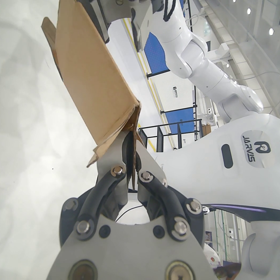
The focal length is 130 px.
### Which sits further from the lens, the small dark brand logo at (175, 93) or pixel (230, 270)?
The small dark brand logo at (175, 93)

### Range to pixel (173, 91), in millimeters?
3515 mm

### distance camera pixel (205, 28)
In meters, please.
4.844 m

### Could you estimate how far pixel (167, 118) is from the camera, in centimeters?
398.0 cm

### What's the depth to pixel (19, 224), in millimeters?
205 mm

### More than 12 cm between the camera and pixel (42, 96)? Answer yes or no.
Yes

